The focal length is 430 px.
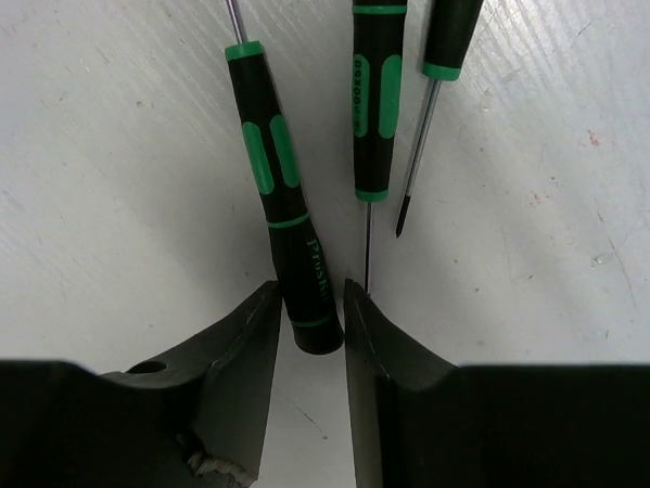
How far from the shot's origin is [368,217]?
0.441 feet

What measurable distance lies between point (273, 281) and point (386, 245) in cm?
3.9

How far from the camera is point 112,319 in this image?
17.0cm

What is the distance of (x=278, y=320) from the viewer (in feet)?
0.451

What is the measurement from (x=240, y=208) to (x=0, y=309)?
0.119 meters

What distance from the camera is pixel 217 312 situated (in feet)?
0.531

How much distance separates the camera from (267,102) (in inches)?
4.57

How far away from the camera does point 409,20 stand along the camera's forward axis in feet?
0.356

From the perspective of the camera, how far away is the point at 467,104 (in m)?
0.117

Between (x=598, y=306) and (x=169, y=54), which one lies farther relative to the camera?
(x=598, y=306)

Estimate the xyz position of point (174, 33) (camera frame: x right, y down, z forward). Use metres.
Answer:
(-0.042, -0.058, 0.117)

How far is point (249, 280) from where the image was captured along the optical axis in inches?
6.02

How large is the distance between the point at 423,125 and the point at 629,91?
2.13 inches

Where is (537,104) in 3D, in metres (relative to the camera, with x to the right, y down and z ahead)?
(0.058, -0.038, 0.115)

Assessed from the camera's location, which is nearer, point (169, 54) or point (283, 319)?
point (169, 54)

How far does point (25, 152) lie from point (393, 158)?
12.0cm

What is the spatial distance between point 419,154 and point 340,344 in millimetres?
69

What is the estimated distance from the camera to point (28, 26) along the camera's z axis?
0.396 feet

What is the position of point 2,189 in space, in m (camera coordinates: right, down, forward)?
(-0.112, -0.019, 0.147)

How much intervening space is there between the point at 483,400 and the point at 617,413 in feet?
0.033
